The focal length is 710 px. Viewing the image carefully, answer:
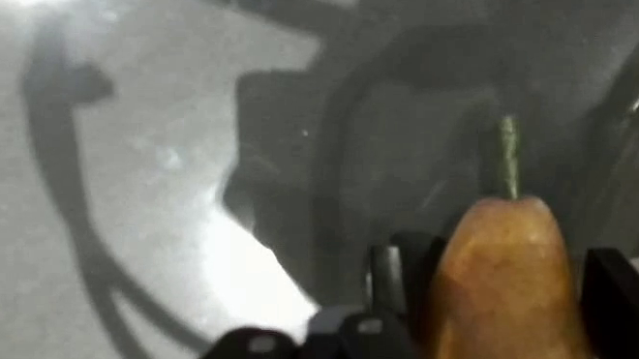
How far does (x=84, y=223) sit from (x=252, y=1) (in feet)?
0.22

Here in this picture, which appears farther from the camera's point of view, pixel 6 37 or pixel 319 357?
pixel 6 37

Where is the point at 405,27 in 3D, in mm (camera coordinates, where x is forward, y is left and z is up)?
(166, -20, 35)

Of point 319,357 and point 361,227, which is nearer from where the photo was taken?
point 319,357

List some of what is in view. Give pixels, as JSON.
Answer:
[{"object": "pear", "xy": [509, 307]}]

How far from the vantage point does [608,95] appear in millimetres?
168

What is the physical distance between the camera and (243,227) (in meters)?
0.18

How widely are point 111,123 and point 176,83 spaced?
0.02 meters

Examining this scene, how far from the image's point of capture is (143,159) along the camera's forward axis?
0.575 ft

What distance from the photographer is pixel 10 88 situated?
17.3 centimetres

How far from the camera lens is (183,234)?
0.18 metres

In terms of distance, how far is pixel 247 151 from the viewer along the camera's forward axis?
0.571 feet

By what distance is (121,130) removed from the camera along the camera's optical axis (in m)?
0.17

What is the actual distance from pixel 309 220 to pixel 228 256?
0.02 metres

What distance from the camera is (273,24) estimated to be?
16.7 centimetres

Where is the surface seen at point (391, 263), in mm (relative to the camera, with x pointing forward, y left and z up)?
(151, -16, -18)

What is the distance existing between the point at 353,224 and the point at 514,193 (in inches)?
1.60
